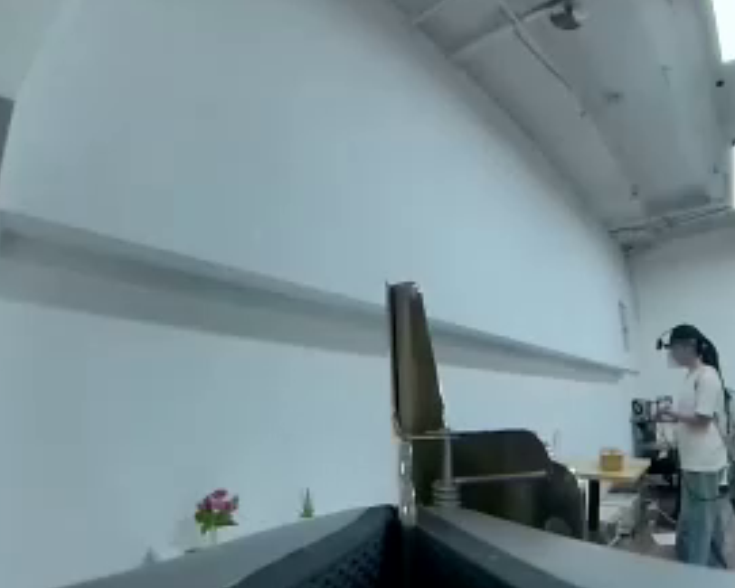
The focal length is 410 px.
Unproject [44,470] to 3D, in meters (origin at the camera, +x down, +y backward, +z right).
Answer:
(0.407, -0.789, -0.769)

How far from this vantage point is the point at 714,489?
5.943ft

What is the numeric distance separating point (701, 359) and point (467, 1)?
2.48 m

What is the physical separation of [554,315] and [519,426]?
80.1 cm

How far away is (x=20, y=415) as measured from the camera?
77.8 centimetres

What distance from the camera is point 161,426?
1.01m

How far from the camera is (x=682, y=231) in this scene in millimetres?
4396

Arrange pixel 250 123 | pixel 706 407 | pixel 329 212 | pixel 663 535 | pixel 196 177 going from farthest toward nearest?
pixel 663 535
pixel 706 407
pixel 329 212
pixel 250 123
pixel 196 177

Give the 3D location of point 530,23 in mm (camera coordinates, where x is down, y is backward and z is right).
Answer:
(-1615, -2075, 936)

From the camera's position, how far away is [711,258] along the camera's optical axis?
4181mm

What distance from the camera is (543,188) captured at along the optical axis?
2935 mm

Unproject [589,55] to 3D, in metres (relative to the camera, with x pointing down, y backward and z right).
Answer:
(-1.683, -2.409, 1.519)

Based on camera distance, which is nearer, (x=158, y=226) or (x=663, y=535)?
(x=158, y=226)

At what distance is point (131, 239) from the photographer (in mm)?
903

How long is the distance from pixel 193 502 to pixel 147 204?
803 millimetres

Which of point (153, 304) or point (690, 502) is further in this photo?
point (690, 502)

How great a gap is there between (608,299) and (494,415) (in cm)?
254.9

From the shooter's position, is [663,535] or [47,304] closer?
[47,304]

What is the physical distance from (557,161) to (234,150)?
3.03 metres

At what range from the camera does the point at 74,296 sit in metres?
0.92

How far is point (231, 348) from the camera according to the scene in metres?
1.19

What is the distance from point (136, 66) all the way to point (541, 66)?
2309 mm

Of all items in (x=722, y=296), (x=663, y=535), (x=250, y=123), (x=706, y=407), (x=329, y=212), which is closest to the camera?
(x=250, y=123)
